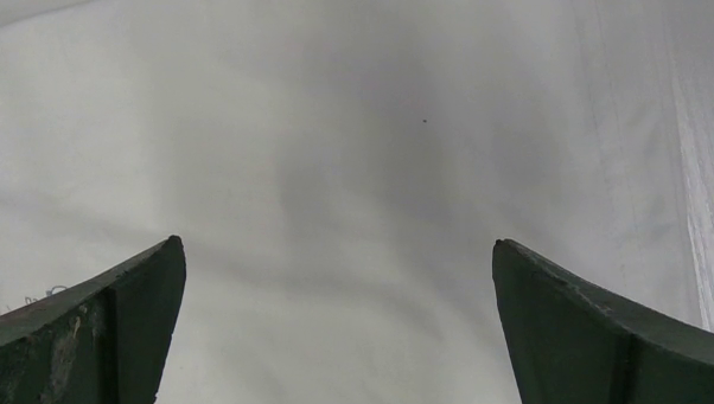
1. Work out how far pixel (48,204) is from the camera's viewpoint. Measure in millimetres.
Around 238 millimetres.
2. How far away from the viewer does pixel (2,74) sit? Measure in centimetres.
23.5 centimetres from the camera.
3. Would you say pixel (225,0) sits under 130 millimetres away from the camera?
nope
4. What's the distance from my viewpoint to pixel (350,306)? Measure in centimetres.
Roughly 20.4 centimetres from the viewpoint.
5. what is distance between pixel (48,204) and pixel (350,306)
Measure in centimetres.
Straight line: 15.2 centimetres.
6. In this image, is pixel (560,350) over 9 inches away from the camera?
nope
